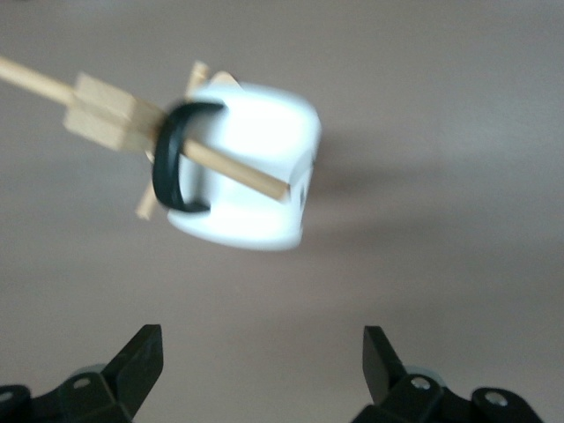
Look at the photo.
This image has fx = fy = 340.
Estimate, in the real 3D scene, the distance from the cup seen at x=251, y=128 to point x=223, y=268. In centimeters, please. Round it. around 35 centimeters
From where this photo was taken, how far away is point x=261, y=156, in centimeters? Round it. around 18 centimeters
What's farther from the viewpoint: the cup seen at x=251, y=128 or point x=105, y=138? the cup seen at x=251, y=128
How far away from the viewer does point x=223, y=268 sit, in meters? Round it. around 0.50 meters
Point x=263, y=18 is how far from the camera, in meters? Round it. around 0.46 meters
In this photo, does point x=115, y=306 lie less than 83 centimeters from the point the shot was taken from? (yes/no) yes
